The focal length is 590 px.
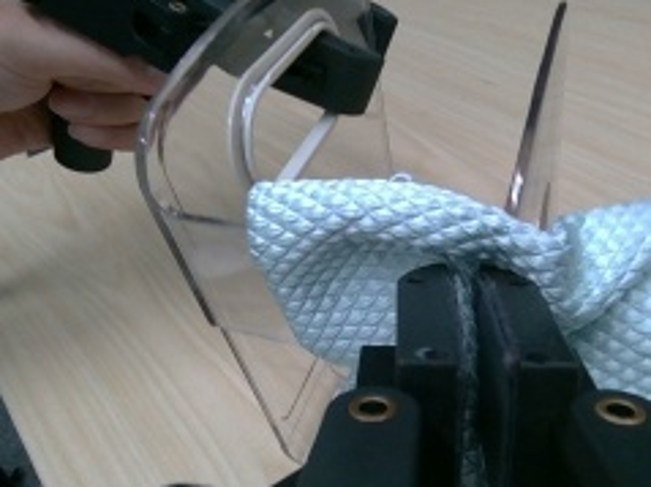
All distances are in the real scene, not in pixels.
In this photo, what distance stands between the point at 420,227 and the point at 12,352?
0.27 m

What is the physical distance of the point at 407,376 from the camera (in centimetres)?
7.2

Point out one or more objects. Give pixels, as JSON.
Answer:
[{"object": "dividers", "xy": [540, 104]}]

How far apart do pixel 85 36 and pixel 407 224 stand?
0.523ft

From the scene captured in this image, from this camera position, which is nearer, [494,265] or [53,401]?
[494,265]

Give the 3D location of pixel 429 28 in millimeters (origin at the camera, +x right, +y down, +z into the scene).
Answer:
(88, -181, 498)

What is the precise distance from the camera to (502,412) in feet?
0.24

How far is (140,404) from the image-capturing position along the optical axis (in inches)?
10.39

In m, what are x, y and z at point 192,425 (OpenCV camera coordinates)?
(-0.054, 0.076, 0.250)

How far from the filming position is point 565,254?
9.6 cm

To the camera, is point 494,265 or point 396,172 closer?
point 494,265

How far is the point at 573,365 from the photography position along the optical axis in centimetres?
6.8

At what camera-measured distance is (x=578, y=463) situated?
60mm

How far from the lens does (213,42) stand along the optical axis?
0.555ft

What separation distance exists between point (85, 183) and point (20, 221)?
0.04m

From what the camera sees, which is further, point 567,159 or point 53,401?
point 567,159

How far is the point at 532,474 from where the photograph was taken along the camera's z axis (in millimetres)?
71
